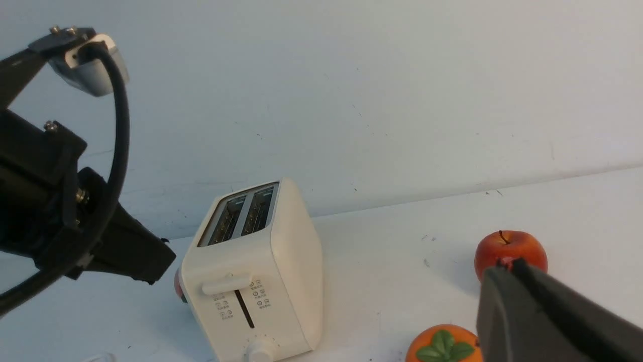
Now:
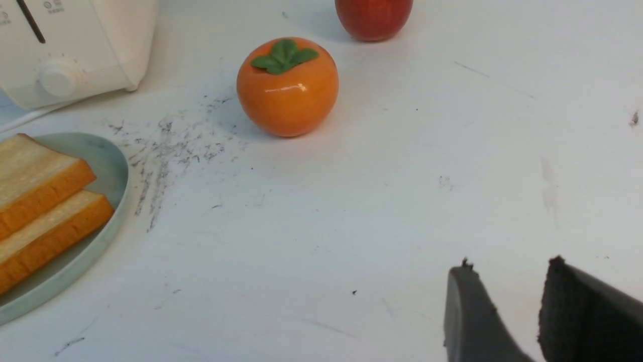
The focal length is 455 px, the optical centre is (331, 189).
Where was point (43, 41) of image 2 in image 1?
[253, 326]
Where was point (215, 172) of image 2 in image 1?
out of view
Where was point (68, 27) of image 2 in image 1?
[272, 317]
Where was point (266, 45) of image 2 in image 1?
[426, 334]
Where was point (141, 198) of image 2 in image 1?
out of view
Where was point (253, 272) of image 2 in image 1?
out of view
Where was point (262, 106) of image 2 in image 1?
out of view
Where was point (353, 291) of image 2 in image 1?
out of view
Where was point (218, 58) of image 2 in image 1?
[375, 314]
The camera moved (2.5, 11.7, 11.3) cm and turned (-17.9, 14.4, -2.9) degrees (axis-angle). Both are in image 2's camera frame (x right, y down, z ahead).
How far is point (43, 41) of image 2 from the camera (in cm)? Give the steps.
Same point in image 1: (253, 326)
Lens distortion: small
Corrected for the turn = (253, 326) rotated by (17.9, -14.4, 2.9) degrees = (129, 177)
Parallax in y = 177 − 41 = 136 px
Pixels from centre = 177 − 189 = -12 px
Depth = (focal length × move down − pixels from centre × move ahead) / parallax = (455 × 11.7 − (-12) × 11.3) / 136 = (5323.5 − (-135.6)) / 136 = 5459.1 / 136 = 40.1 cm
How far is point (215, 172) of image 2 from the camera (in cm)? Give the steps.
Same point in image 1: out of view, so can't triangulate
Depth by eye ≈ 36.3 cm
